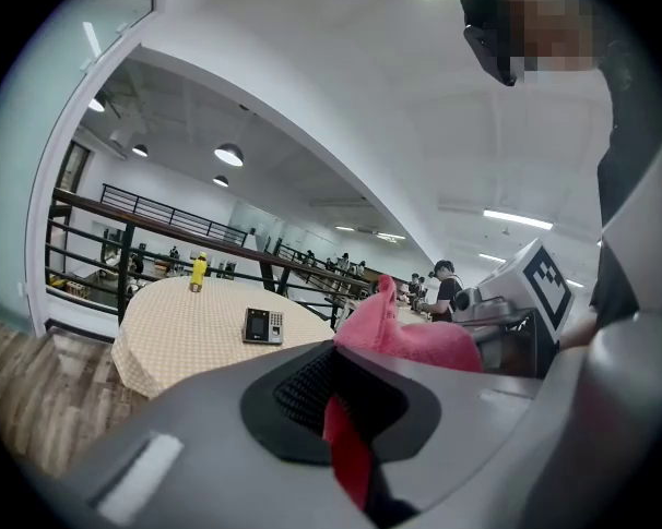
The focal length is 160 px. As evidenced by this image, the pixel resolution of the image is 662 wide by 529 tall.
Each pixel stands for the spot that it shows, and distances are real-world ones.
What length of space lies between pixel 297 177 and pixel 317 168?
1333mm

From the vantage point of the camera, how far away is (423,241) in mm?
3869

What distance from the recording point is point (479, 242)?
489.7cm

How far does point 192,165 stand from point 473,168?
7.875 m

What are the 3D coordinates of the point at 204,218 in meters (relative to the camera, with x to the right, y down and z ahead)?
(-4.873, -1.772, 5.382)

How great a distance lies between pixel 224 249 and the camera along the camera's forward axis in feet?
3.971

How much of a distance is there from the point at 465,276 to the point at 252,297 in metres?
7.386

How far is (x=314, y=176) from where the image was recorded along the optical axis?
536.5 centimetres

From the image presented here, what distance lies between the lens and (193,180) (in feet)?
15.594

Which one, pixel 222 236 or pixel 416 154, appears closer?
pixel 416 154

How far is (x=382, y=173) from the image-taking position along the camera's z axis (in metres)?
2.252

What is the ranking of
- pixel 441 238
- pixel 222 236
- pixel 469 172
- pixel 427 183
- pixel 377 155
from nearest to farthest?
pixel 377 155 < pixel 469 172 < pixel 427 183 < pixel 441 238 < pixel 222 236

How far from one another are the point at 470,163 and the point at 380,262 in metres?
5.153

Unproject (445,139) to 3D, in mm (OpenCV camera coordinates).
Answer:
(2008, -2233, 2140)

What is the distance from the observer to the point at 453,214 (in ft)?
13.489

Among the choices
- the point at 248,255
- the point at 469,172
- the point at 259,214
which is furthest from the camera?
the point at 259,214

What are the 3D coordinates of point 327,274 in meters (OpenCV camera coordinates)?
(-0.047, 0.120, 2.005)

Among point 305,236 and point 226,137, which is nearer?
point 226,137

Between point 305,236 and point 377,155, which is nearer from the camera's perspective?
point 377,155

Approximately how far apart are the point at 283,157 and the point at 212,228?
3974 millimetres

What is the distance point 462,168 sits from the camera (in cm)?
255.6

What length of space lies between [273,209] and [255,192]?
1103 mm

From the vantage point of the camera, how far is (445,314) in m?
1.480
